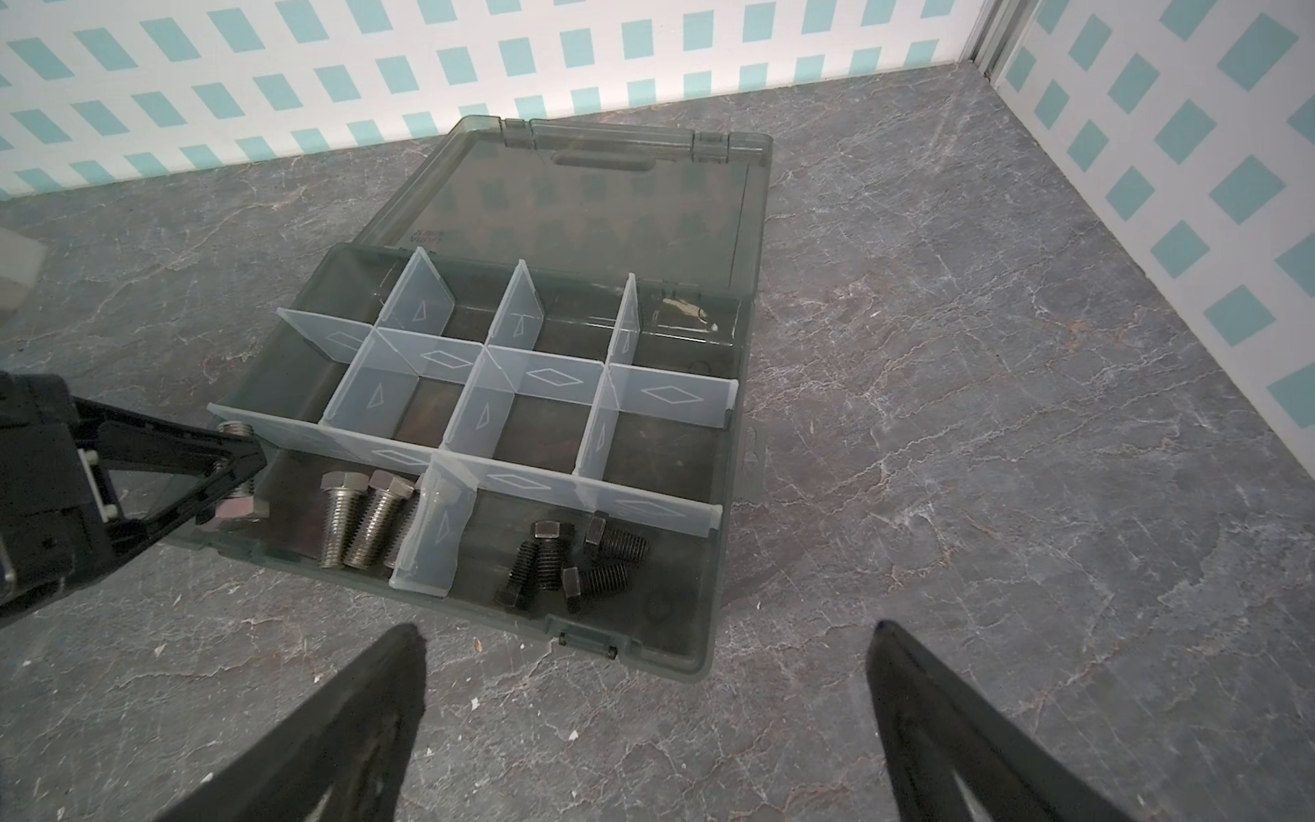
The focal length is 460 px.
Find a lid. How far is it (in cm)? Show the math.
Position in the image: (596, 201)
Edge pixels: (404, 184), (763, 215)
Apparent size = sqrt((763 - 404)^2 + (215 - 184)^2) = 360 px
Physical size ≈ 30.5 cm
Distance = focal length * physical size / apparent size = 460 * 30.5 / 360 = 39.0 cm
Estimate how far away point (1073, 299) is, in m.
0.321
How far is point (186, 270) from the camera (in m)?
0.399
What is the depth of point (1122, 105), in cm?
37.4
